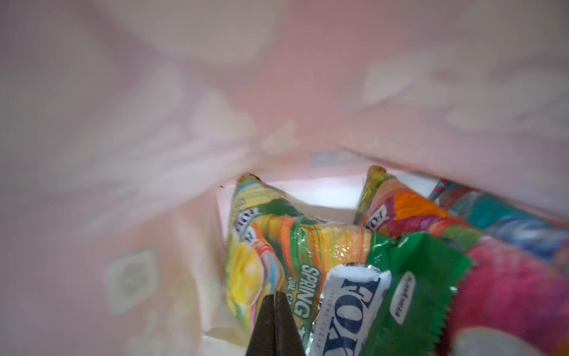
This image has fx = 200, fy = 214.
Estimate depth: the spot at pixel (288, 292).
Close to 144 mm.
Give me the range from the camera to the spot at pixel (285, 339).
That's 66 mm.
